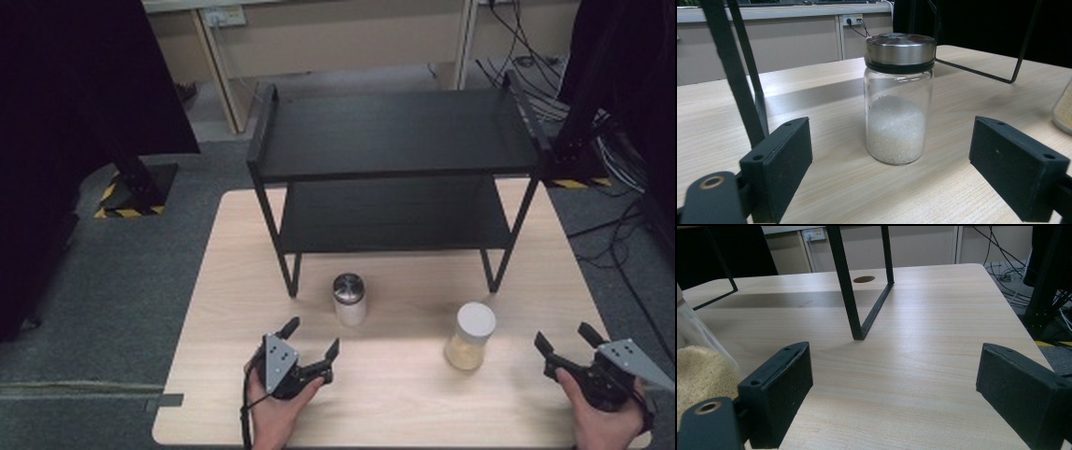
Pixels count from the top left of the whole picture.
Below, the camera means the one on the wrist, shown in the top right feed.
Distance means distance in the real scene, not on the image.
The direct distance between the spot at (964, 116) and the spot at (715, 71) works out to 53.3 inches.
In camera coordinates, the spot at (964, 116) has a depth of 9.5 inches.
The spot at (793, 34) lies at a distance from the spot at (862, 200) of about 52.8 inches.
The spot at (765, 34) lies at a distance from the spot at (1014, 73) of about 50.2 inches.
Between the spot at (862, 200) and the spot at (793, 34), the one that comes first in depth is the spot at (862, 200).
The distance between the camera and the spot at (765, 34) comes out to 46.5 inches.
